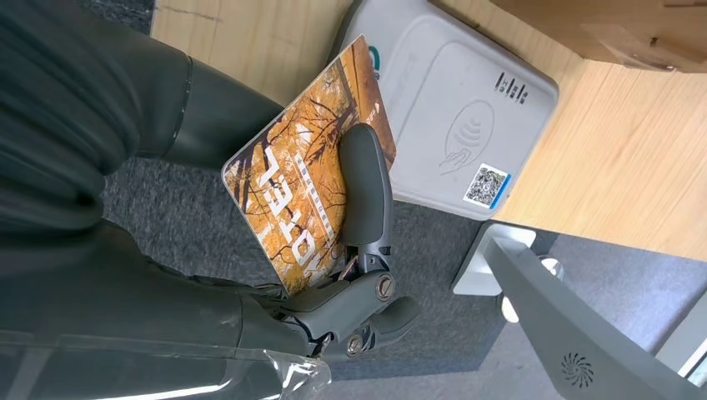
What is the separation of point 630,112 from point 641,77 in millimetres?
27

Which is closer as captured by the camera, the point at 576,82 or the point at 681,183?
the point at 576,82

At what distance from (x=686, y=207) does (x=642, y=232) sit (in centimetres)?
6.2

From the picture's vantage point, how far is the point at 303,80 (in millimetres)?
180

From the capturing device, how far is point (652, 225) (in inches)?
15.33

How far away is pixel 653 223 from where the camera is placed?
38.7 centimetres

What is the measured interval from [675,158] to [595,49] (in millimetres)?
211

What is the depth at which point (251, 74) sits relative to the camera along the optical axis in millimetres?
169

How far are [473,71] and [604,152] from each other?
189 mm

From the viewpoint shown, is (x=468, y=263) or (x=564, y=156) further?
(x=468, y=263)

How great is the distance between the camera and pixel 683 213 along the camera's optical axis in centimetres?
40.1

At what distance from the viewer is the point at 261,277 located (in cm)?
122.2

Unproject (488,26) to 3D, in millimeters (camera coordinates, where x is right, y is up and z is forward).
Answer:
(78, 98, 212)

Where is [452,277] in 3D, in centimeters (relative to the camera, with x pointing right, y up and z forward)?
(47.2, -38.2, 176.9)

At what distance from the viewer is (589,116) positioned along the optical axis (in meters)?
0.279

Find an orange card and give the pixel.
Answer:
(307, 178)

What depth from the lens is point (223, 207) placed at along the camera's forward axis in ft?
3.497
